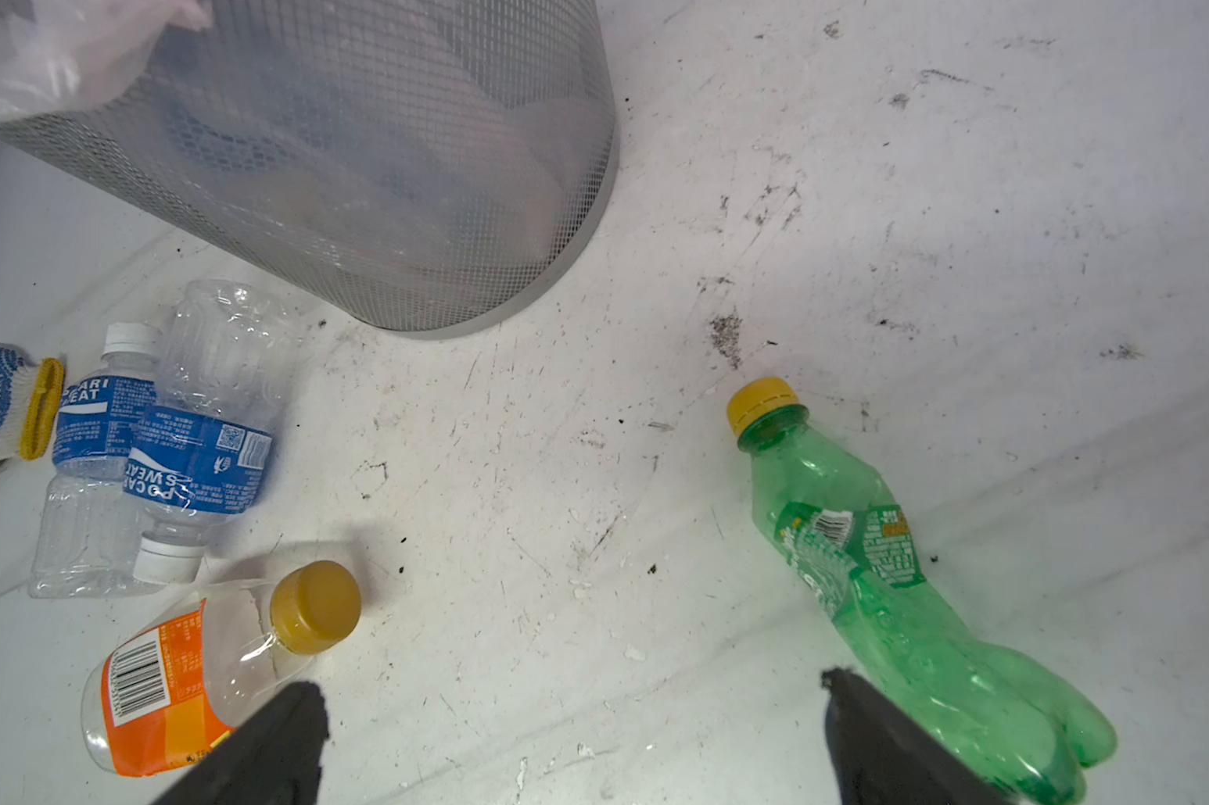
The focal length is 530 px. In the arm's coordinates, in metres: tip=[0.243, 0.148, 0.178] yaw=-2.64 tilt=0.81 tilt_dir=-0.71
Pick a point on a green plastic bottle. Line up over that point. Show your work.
Green plastic bottle: pixel (991, 703)
Where the gripper would land: (684, 616)
Gap right in the picture ≈ 0.094 m
Gap up in the picture ≈ -0.014 m
Picture right, in the arm's axes = (cos(yaw), sin(yaw)) = (cos(-2.64), sin(-2.64)) = (-0.877, -0.481)
Picture up, in the arm's axes = (-sin(yaw), cos(yaw)) = (0.481, -0.877)
Move = gap right × picture right + gap up × picture up = 0.094 × (-0.877, -0.481) + (-0.014) × (0.481, -0.877) = (-0.089, -0.033) m
Goal = tip + move = (0.243, 0.148) + (-0.089, -0.033) = (0.154, 0.115) m
Distance to move = √((-0.089)² + (-0.033)²) = 0.095 m
Lined up before moving (within 0.02 m)? 0.095 ≥ 0.02, so no
